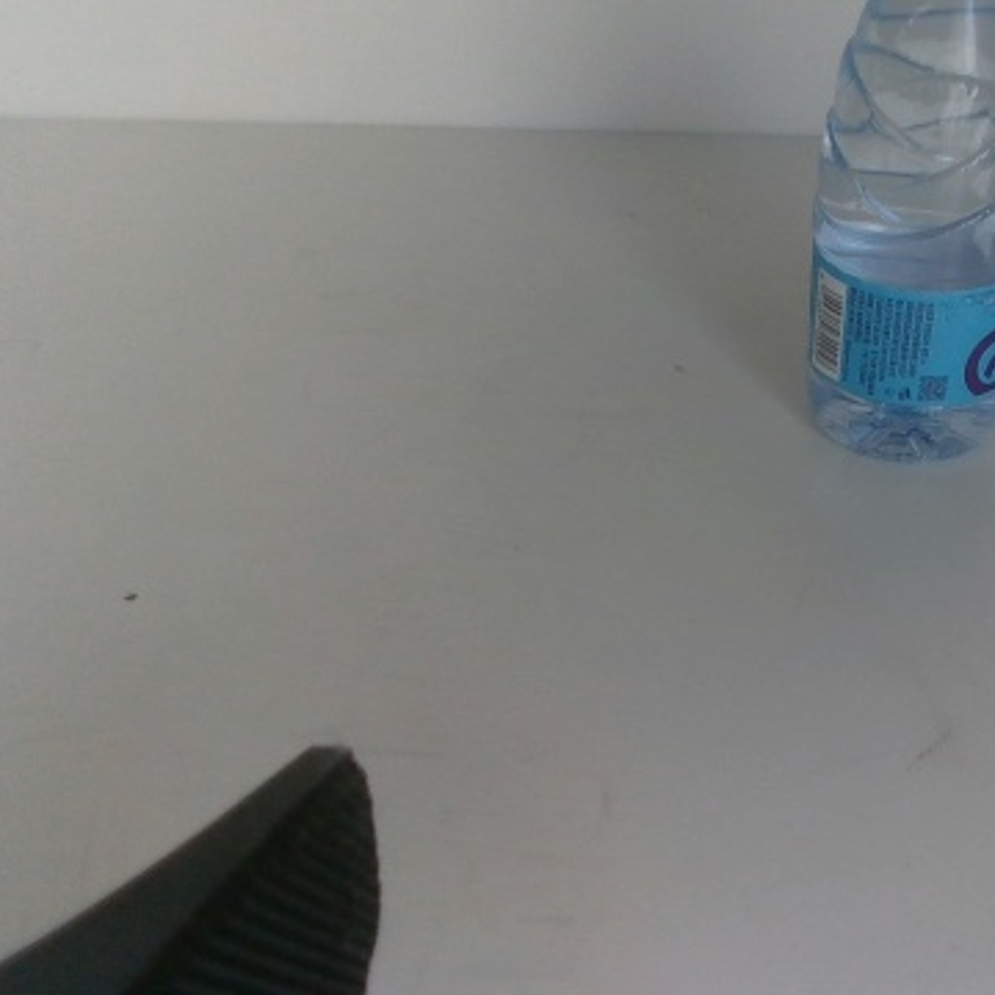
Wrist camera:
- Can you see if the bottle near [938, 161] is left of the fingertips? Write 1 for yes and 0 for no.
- 0
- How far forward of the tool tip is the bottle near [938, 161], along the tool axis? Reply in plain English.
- To be level with the bottle near [938, 161], the gripper must still advance 24.0cm.
